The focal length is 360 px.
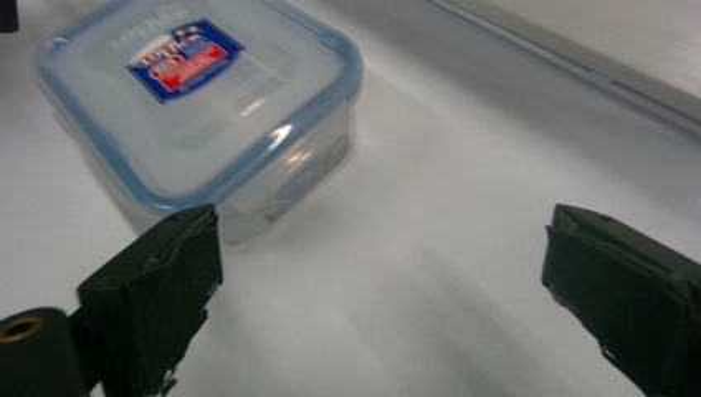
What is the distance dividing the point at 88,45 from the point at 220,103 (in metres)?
0.070

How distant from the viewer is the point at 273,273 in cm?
14.7

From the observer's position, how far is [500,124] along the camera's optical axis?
6.69 inches

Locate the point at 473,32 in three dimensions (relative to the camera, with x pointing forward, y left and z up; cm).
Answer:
(20.1, -6.9, 9.3)

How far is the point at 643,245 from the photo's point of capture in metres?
0.066

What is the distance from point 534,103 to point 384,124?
0.241 ft

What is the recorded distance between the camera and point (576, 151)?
15.9 cm

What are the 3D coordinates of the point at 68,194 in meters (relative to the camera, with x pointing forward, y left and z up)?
(0.177, 0.140, 0.002)

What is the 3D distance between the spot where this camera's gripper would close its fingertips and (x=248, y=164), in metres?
0.044

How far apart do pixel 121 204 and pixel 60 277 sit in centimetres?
3.9

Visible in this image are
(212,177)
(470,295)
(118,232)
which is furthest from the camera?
(118,232)

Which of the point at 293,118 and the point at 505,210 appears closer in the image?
the point at 293,118

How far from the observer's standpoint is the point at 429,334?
13.0 centimetres

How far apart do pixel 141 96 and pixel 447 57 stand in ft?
0.490

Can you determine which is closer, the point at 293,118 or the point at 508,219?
the point at 293,118

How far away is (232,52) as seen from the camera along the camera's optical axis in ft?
0.449

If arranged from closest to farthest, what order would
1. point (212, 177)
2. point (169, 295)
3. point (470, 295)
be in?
1. point (169, 295)
2. point (212, 177)
3. point (470, 295)

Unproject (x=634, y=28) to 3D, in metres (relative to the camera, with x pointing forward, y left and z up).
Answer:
(0.169, -0.135, 0.080)

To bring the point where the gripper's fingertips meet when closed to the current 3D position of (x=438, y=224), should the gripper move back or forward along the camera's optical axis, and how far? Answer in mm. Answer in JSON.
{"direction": "forward", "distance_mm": 38}

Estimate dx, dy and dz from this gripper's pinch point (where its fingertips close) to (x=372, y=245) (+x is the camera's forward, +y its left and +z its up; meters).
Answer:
(0.036, -0.001, -0.013)

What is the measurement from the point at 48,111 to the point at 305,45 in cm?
17.3

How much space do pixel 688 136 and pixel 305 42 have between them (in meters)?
0.170

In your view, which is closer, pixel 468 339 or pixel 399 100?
pixel 468 339

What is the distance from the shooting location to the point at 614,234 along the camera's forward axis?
0.231 ft

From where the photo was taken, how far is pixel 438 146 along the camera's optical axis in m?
0.168

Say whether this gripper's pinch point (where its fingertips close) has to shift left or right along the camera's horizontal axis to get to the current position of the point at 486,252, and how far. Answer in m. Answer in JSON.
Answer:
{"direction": "right", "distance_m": 0.045}

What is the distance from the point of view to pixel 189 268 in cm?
7.5
